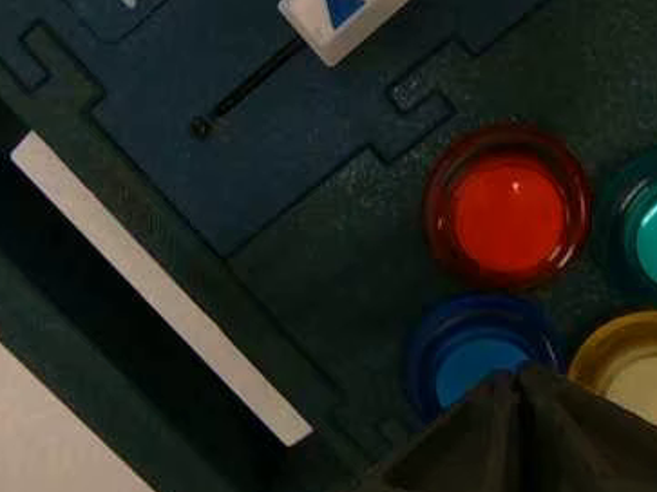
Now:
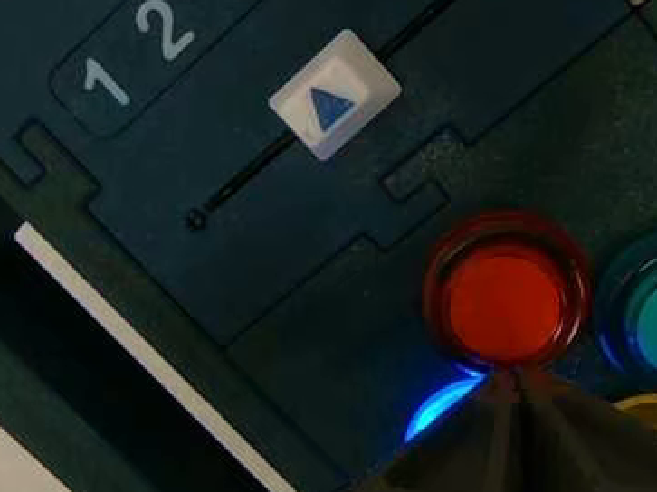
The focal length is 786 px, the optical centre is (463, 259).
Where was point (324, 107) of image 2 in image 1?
[337, 4]
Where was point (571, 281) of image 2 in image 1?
[572, 196]
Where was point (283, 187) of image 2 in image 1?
[288, 96]
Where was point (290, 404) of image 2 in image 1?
[290, 319]
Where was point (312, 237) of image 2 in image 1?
[316, 148]
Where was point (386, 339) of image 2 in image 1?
[388, 253]
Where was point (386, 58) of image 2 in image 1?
out of view
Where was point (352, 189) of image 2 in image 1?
[357, 99]
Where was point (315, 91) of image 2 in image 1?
out of view
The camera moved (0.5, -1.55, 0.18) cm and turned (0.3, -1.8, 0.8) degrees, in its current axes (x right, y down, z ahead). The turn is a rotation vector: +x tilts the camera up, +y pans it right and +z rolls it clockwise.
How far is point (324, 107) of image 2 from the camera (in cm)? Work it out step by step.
In image 1: (337, 4)
Lens distortion: small
With the camera's turn undone = (337, 4) rotated by (-0.3, 1.8, -0.8) degrees = (359, 11)
Shift in y = 11 - 107 = -96 px
Pixels from centre = 11 - 259 = -248 px
Depth = (focal length * move down - pixels from centre * move ahead) / shift = (786 * (-1.55) - (-248) * 0.18) / (-96) = (-1218.3 - (-44.64)) / (-96) = -1173.66 / (-96) = 12.2 cm
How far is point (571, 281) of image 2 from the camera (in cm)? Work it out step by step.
In image 1: (572, 196)
Lens distortion: small
With the camera's turn undone = (572, 196) rotated by (-0.3, 1.8, -0.8) degrees = (596, 198)
Shift in y = 198 - 281 = -83 px
Pixels from centre = 198 - 259 = -61 px
Depth = (focal length * move down - pixels from centre * move ahead) / shift = (786 * (-1.55) - (-61) * 0.18) / (-83) = (-1218.3 - (-10.98)) / (-83) = -1207.32 / (-83) = 14.5 cm
